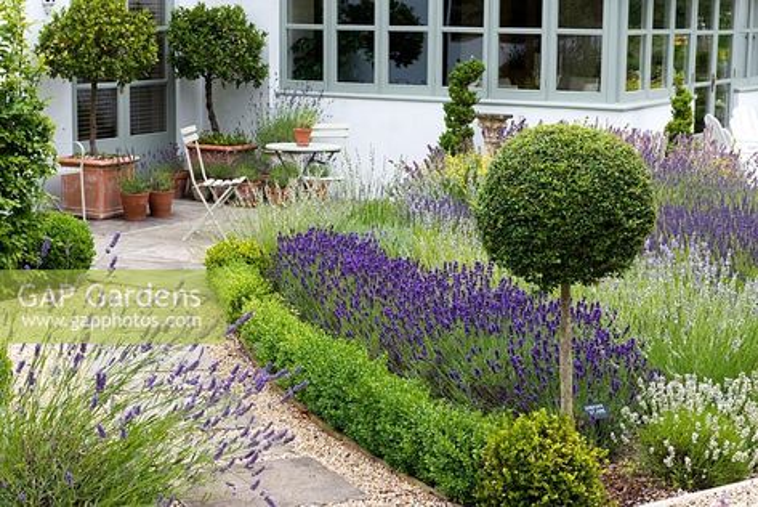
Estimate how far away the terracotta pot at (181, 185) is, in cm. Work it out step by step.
Endpoints: (182, 169), (181, 198)
Physical size: about 31.6 cm
Apparent size = sqrt((182 - 181)^2 + (198 - 169)^2) = 29 px
Focal length: about 1320 px
Distance from the camera = focal length * physical size / apparent size = 1320 * 31.6 / 29 = 1438.3 cm
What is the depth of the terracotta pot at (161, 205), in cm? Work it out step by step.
Endpoints: (161, 190), (161, 218)
Physical size: about 27.8 cm
Apparent size = 218 - 190 = 28 px
Distance from the camera = focal length * physical size / apparent size = 1320 * 27.8 / 28 = 1310.6 cm
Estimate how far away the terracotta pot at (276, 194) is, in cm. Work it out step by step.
Endpoints: (265, 194), (289, 194)
Physical size: about 19.4 cm
Apparent size = 289 - 265 = 24 px
Distance from the camera = focal length * physical size / apparent size = 1320 * 19.4 / 24 = 1067.0 cm
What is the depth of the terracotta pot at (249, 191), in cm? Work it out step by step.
Endpoints: (235, 193), (263, 193)
Physical size: about 29.8 cm
Apparent size = 263 - 235 = 28 px
Distance from the camera = focal length * physical size / apparent size = 1320 * 29.8 / 28 = 1404.9 cm
